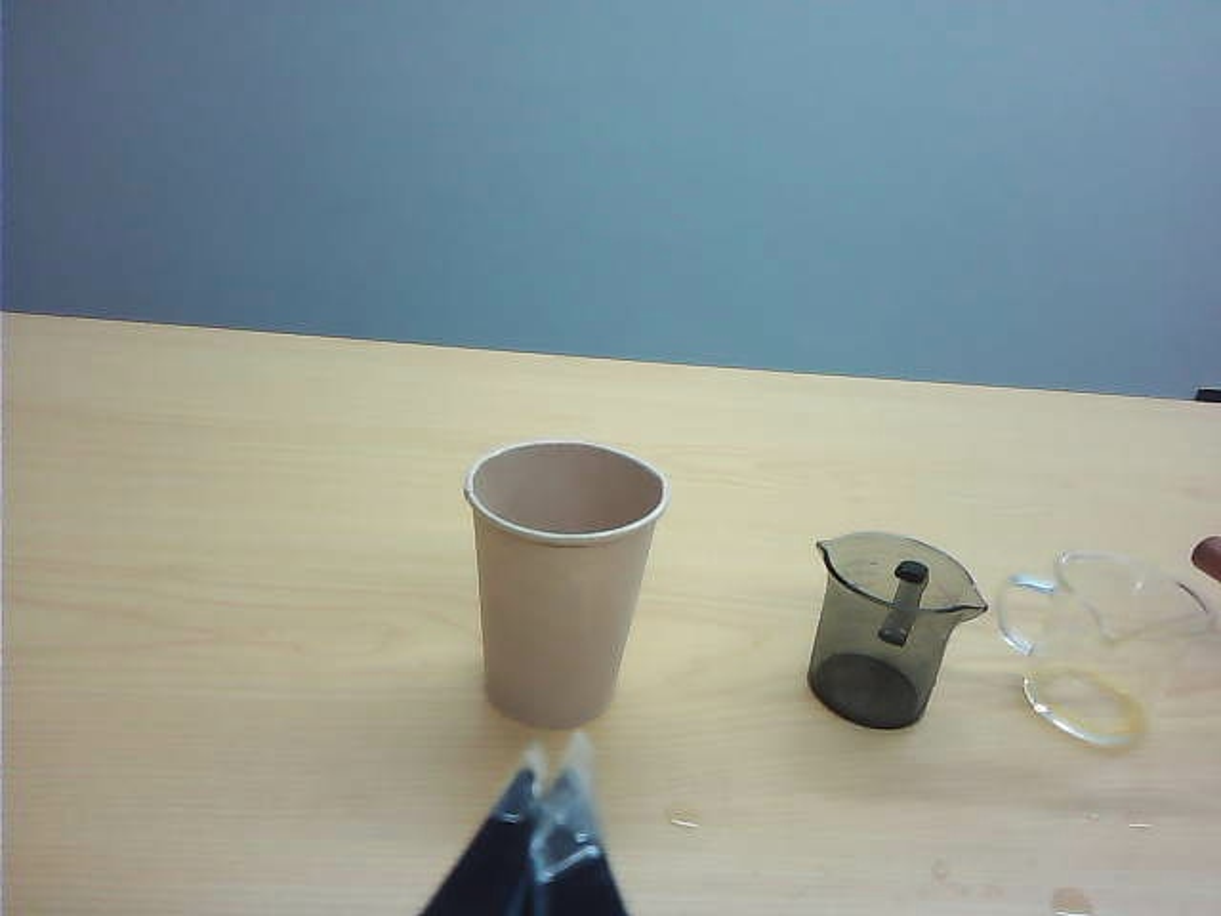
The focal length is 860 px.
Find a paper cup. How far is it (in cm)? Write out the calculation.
Position in the image: (565, 510)
Edges: (504, 712), (579, 444)
Apparent size = √((579 − 504)² + (712 − 444)²) = 278 px
Real size ≈ 10.8 cm
Depth = focal length × real size ÷ apparent size = 860 × 10.8 ÷ 278 = 33.4 cm
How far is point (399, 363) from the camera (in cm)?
66.7
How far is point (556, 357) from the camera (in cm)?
71.4
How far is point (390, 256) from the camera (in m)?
0.680
